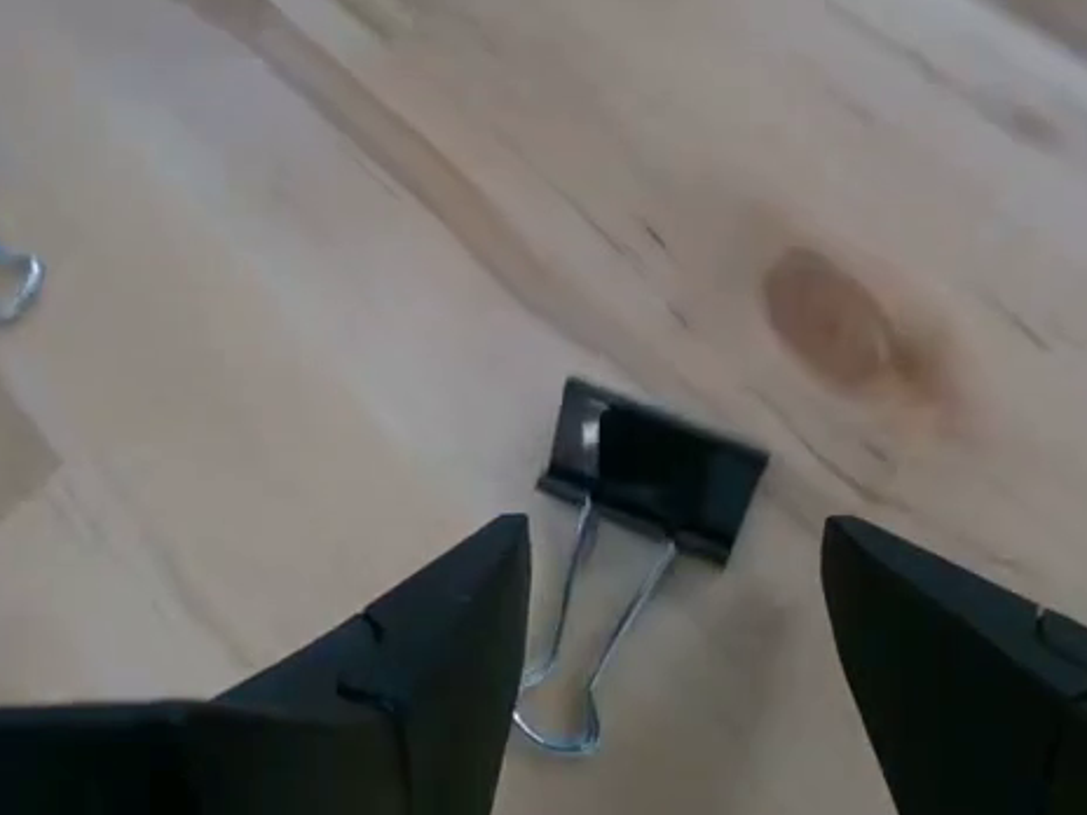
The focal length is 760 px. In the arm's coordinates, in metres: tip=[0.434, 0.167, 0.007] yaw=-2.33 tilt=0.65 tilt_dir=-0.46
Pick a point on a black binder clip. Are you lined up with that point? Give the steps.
Black binder clip: at (654, 474)
Going straight down, the gripper lands at: (695, 548)
Error right in the image: about -0.006 m
Error up in the image: about 0.011 m
Image right, in the arm's axes = (cos(yaw), sin(yaw)) = (cos(-2.33), sin(-2.33)) = (-0.688, -0.725)
Image up, in the arm's axes = (-sin(yaw), cos(yaw)) = (0.725, -0.688)
Move = error right * image right + error up * image up = -0.006 * (-0.688, -0.725) + 0.011 * (0.725, -0.688) = (0.012, -0.003) m
New position = tip + move = (0.434, 0.167) + (0.012, -0.003) = (0.446, 0.164) m
Distance to move = sqrt(0.012^2 + (-0.003)^2) = 0.012 m
Lined up (within 0.02 m)? 0.012 < 0.02, so yes
